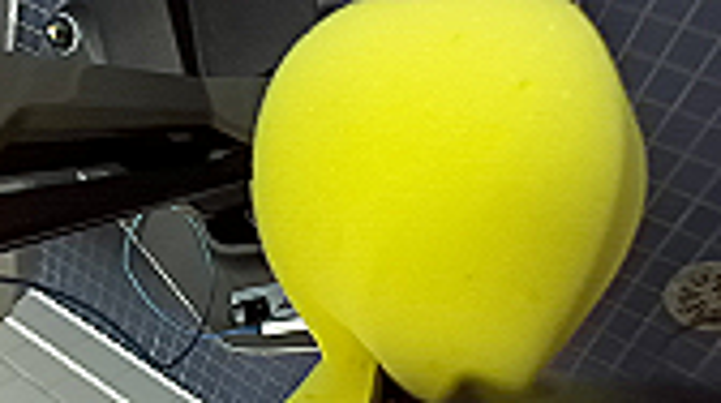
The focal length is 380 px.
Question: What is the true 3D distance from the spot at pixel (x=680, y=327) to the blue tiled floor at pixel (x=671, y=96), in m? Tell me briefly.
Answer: They're about 0.385 meters apart.

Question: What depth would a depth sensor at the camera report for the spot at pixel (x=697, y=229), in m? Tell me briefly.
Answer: Its depth is about 0.591 meters.

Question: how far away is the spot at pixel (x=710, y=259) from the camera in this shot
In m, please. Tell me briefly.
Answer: It's 0.595 meters away.

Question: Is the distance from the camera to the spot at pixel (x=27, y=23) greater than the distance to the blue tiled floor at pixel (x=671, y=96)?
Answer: yes

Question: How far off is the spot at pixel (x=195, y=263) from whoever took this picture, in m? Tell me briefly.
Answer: It's 0.475 meters away.

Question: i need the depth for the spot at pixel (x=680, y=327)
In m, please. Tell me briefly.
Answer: Estimated at 0.628 meters.

